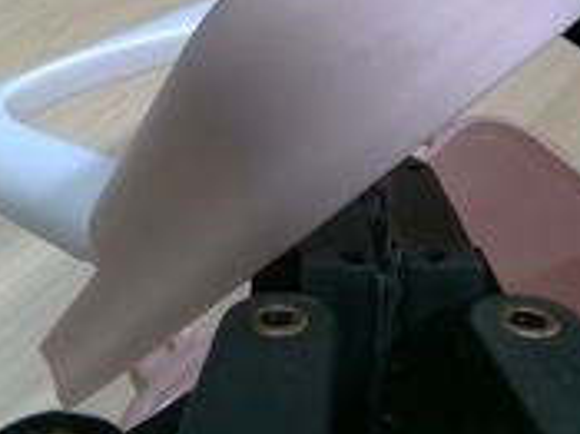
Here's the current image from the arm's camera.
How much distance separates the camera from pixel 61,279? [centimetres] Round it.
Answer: 35 centimetres
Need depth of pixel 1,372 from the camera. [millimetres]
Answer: 318 millimetres
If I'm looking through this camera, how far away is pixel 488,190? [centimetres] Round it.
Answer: 32 centimetres
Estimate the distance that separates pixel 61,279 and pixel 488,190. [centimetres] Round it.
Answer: 21 centimetres
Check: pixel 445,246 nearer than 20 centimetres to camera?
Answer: Yes
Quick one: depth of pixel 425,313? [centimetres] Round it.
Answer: 8 centimetres
